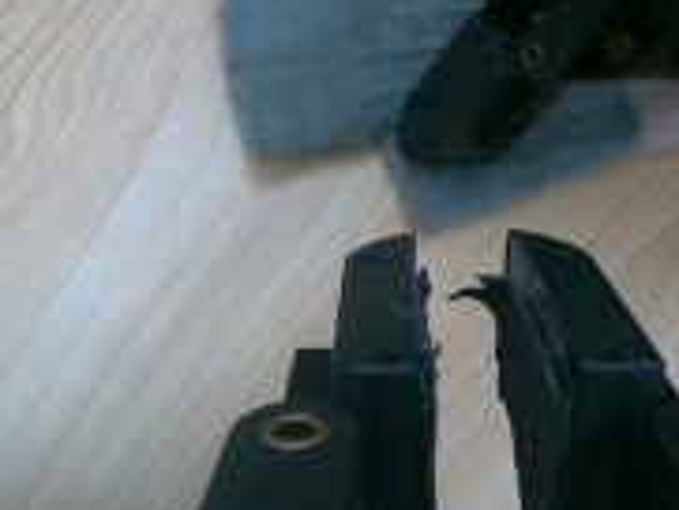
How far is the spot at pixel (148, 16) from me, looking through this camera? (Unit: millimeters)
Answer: Around 237 mm
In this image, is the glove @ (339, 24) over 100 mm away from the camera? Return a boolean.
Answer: True
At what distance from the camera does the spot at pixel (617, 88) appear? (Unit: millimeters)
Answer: Around 223 mm
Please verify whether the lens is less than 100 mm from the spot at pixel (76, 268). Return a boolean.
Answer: False
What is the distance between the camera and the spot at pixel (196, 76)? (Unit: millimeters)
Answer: Around 229 mm
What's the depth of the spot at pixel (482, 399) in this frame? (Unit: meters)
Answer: Around 0.194 m
